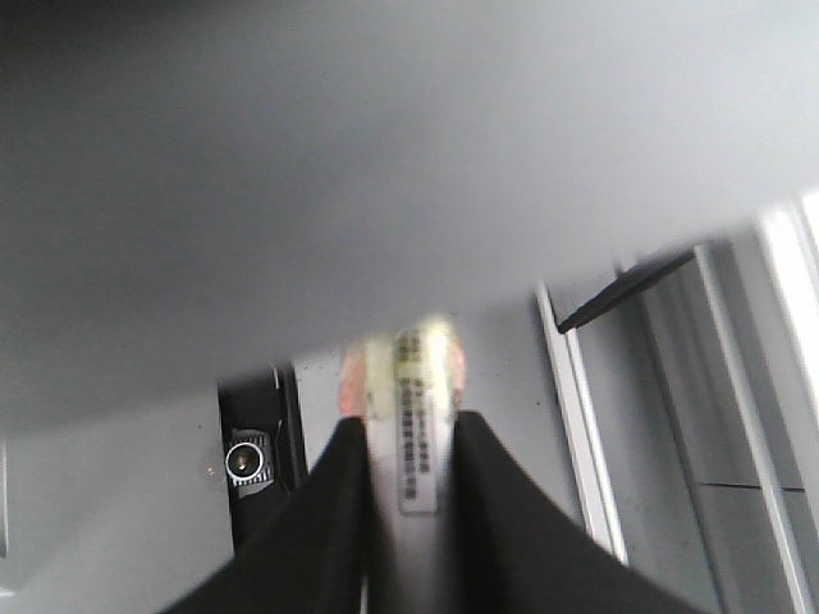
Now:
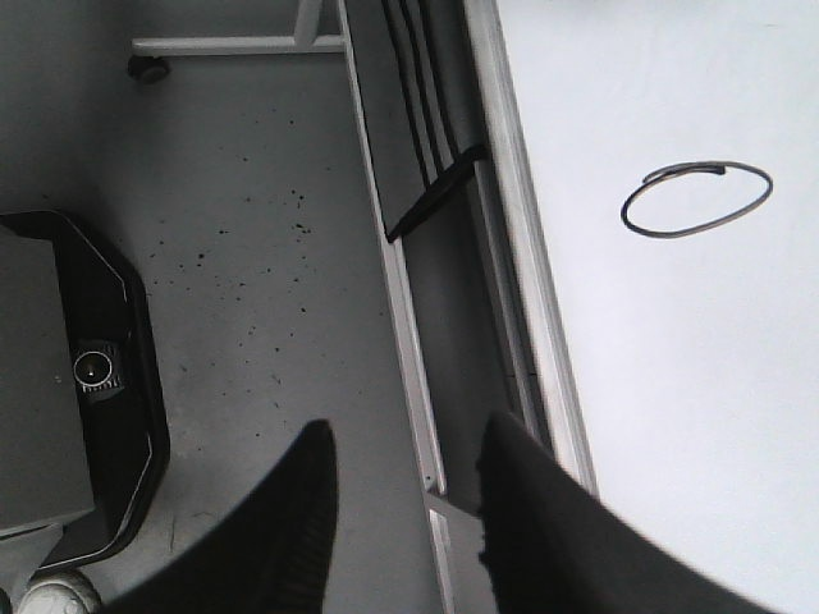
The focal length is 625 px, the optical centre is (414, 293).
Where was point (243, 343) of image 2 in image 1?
hidden
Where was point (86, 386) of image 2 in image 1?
[237, 480]
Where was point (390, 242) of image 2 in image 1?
[562, 333]
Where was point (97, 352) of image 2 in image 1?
[249, 443]
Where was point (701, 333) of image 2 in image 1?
out of view
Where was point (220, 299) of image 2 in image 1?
hidden
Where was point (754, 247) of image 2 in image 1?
out of view
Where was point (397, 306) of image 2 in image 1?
[571, 408]
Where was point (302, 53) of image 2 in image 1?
hidden
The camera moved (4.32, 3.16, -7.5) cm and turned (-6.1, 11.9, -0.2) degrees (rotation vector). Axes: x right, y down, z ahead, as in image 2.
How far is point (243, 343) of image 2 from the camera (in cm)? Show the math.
In image 1: hidden, so can't triangulate
Depth ≈ 107.9 cm
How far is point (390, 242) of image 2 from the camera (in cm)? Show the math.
In image 1: (562, 333)
Lens distortion: small
With the camera's turn undone = (562, 333) rotated by (6.1, -11.9, 0.2) degrees = (429, 266)
Parallax in x = 429 - 390 = 39 px
Pixels from centre = 429 - 414 = 15 px
Depth = (focal length * move right - pixels from centre * move ahead) / parallax = (625 * 4.32 - 15 * (-7.5)) / 39 = (2700 - (-112.5)) / 39 = 2812.5 / 39 = 72.1 cm
